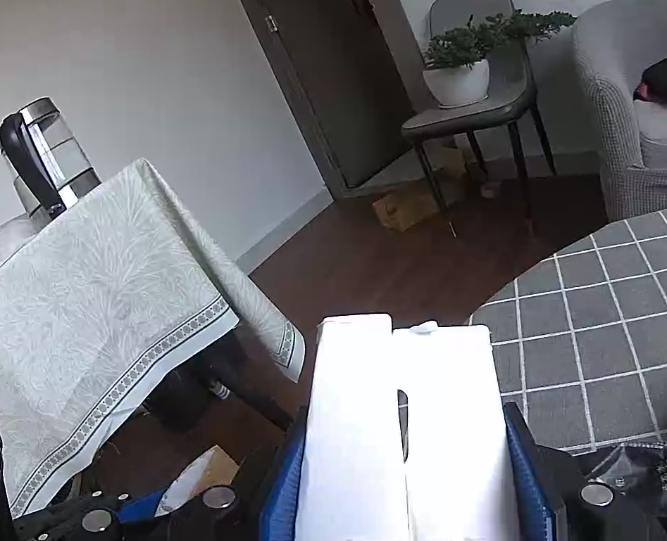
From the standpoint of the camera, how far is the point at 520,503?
7.8cm

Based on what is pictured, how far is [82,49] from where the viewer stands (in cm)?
147.8

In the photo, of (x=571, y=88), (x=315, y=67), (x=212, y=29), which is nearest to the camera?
(x=571, y=88)

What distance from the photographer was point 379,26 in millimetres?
2551

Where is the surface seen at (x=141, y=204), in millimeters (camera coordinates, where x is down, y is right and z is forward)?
(-95, -273, 566)

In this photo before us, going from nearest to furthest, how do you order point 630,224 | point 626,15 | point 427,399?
point 427,399 → point 630,224 → point 626,15

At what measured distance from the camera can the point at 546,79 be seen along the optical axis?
131.5 cm

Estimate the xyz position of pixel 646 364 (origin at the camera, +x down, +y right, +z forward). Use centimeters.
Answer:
(4.8, 16.1, 17.8)

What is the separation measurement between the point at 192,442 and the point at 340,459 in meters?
1.257

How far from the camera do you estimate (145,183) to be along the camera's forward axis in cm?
57.2

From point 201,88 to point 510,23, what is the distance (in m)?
1.420

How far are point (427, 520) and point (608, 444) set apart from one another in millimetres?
130

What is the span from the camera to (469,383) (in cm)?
10.8

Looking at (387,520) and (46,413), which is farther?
(46,413)

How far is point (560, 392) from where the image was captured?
0.638ft

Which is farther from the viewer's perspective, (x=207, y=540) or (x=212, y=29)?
(x=212, y=29)

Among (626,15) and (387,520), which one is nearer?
(387,520)

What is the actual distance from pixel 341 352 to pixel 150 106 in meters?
1.991

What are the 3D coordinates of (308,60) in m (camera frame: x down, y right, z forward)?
(-1.196, -0.182, 2.263)

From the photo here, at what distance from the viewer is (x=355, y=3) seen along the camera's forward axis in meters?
2.407

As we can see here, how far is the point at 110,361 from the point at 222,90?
178.1 centimetres

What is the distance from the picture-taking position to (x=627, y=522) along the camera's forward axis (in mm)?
53

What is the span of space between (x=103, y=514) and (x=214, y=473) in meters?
0.170
